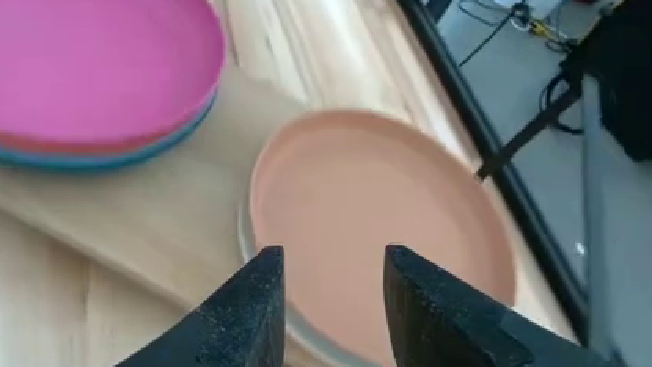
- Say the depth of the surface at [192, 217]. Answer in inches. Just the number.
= 12.4
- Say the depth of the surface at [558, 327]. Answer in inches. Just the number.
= 17.4
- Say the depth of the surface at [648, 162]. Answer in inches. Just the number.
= 87.6
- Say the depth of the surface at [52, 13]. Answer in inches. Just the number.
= 12.8
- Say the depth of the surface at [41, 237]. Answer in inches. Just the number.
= 12.2
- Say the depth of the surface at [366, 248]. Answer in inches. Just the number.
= 13.4
